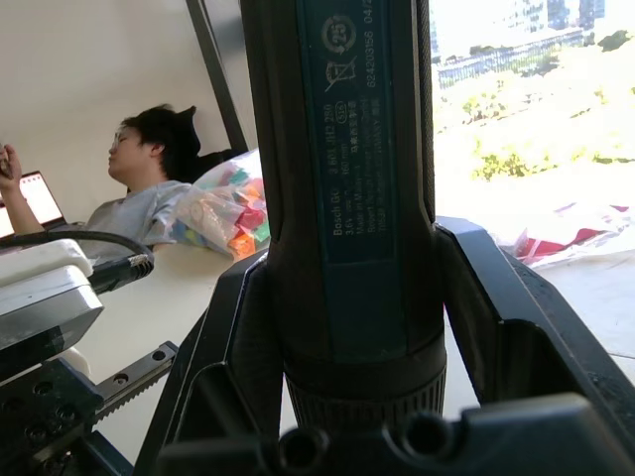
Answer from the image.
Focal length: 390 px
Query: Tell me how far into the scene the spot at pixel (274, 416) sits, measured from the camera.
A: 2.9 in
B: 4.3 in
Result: A
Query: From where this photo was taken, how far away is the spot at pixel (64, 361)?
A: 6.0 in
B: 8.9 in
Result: A
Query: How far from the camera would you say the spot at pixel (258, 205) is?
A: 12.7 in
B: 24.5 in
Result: B
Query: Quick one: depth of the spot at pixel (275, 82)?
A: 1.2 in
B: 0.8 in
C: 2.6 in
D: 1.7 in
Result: C
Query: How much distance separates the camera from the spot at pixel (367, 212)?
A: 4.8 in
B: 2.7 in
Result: B
